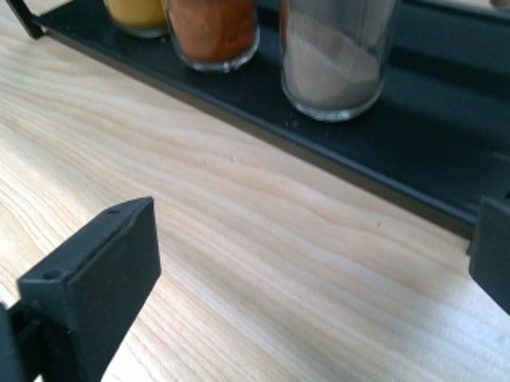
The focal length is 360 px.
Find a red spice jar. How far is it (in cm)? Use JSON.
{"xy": [213, 18], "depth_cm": 20.9}
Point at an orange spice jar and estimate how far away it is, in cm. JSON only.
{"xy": [136, 7], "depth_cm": 25.7}
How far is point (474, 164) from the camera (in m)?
0.18
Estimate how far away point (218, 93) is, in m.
0.23
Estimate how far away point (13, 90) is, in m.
0.27
